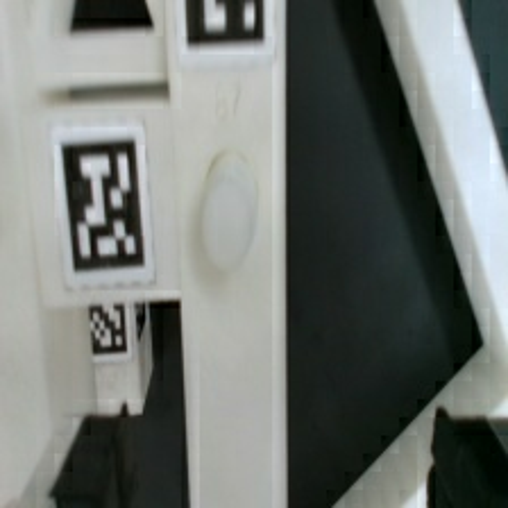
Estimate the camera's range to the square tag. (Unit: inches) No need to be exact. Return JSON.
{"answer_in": 4}
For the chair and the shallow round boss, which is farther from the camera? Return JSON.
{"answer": "chair"}
